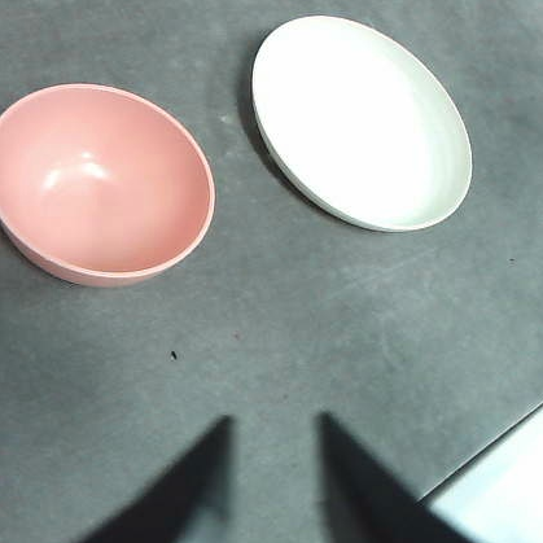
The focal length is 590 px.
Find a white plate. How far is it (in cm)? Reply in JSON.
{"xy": [362, 126], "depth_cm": 49.7}
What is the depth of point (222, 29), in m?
0.478
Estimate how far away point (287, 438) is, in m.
0.363
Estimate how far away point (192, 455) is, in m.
0.102
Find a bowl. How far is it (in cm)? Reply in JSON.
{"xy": [100, 184], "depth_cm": 36.9}
